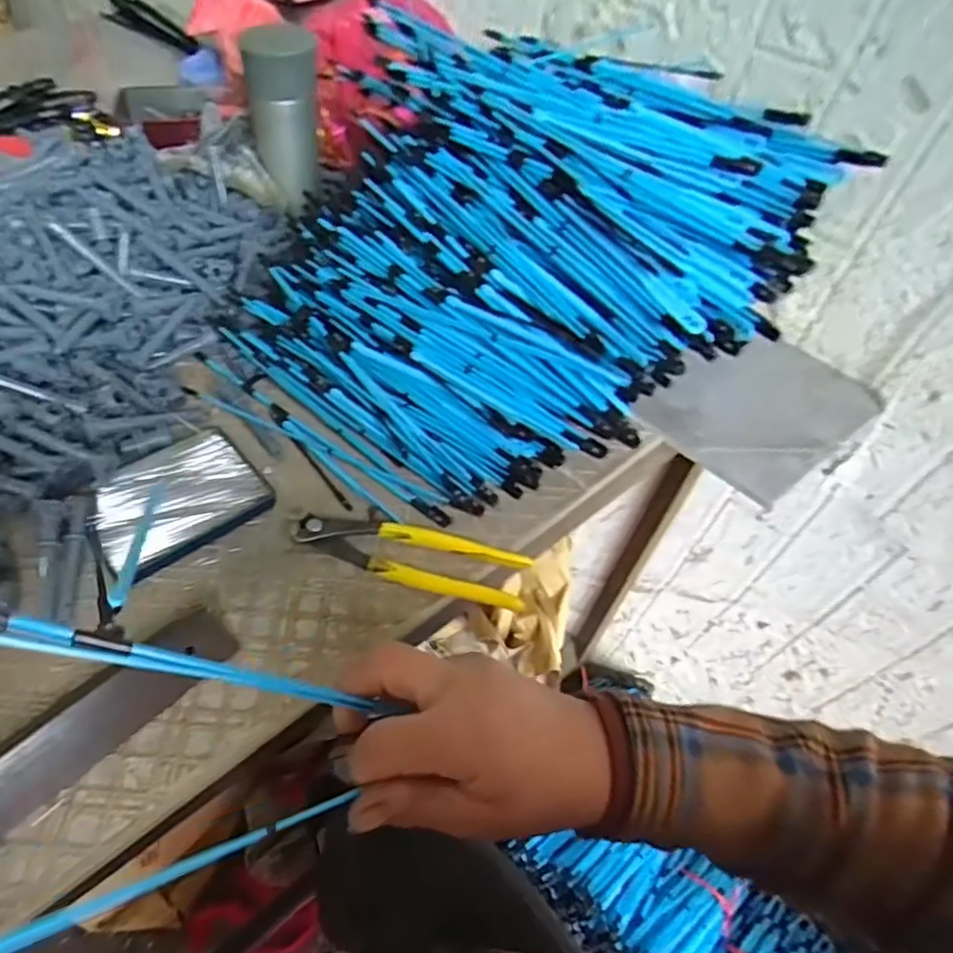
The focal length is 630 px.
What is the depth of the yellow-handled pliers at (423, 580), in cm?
44.0
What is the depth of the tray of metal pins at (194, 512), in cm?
46.9
